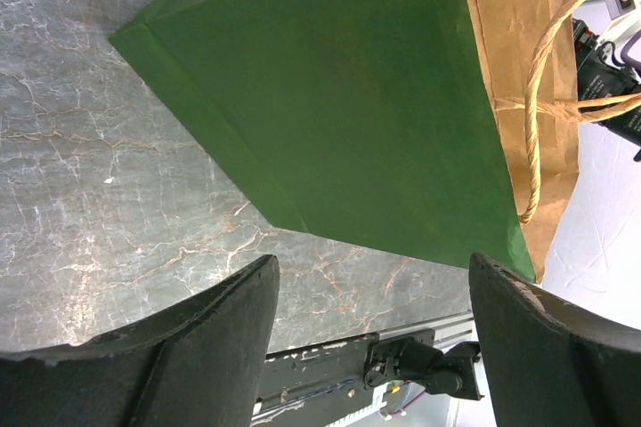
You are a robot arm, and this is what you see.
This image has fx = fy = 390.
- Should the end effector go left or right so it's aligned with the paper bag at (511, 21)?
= right
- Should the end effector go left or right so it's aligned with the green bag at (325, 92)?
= left
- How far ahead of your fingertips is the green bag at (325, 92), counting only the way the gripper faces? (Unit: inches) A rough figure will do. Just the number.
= 3
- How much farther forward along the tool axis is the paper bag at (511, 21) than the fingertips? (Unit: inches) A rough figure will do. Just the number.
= 7
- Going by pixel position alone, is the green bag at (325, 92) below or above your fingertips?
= above
